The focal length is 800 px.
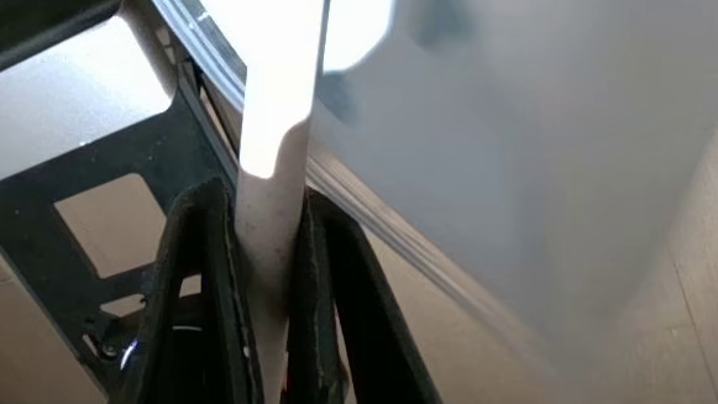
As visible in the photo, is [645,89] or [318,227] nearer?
[318,227]

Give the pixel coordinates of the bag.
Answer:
[548, 36]

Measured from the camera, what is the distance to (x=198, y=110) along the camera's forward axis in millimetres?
394

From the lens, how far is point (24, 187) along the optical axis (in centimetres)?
40.9

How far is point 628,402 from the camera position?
136.1 centimetres

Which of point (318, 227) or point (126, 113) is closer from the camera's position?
point (318, 227)

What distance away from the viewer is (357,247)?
4.45 inches

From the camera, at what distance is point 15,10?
0.364 metres

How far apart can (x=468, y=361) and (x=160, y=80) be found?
1.075 metres

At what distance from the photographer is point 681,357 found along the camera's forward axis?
1.299 m

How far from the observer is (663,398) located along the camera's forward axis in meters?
1.343

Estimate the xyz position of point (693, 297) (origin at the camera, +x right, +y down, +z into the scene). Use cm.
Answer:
(45.9, 13.6, 124.1)

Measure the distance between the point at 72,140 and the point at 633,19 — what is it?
25.9cm

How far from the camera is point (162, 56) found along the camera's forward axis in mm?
374

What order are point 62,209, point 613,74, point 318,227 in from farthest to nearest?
1. point 62,209
2. point 613,74
3. point 318,227

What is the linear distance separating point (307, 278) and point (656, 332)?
1262 mm

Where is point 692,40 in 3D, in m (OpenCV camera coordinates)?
(0.094, -0.047, 0.257)

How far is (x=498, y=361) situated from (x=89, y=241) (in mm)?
1007
